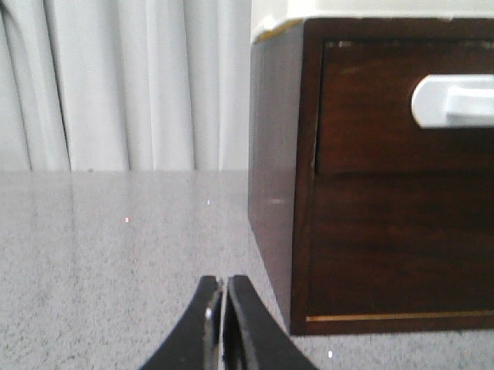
(1) How far up or down in the gripper frame must the TCP shift to be aligned with the drawer at <369, 133> (meters)?
Solution: up by 0.011 metres
(2) Is the drawer at <369, 133> to your left, gripper-wise? Yes or no?
Solution: no
(3) What's the camera's distance to the drawer at <369, 133> (meters)?
Solution: 0.263 metres
